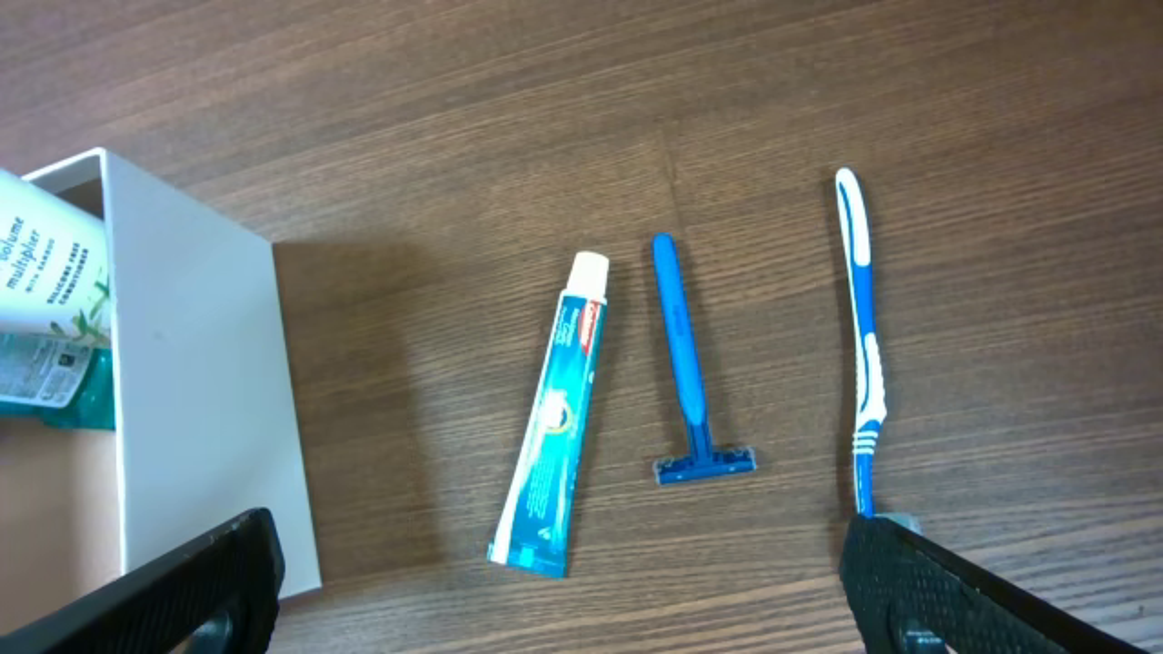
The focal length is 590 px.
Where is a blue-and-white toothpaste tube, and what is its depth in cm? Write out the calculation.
Location: (527, 547)
Edge pixels: (524, 569), (602, 257)
Span in pixels = sqrt((602 - 524)^2 + (569 - 257)^2) = 322 px
Real span ≈ 14.3 cm
Depth = focal length * real span / span in pixels = 590 * 14.3 / 322 = 26.2 cm
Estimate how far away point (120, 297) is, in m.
0.217
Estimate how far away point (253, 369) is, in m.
0.279
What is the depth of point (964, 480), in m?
0.241
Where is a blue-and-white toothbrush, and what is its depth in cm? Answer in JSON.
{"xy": [854, 217], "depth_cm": 26.4}
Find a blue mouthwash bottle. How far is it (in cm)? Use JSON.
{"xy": [55, 371], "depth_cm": 26.8}
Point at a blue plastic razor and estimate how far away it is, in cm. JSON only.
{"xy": [709, 462], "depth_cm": 24.7}
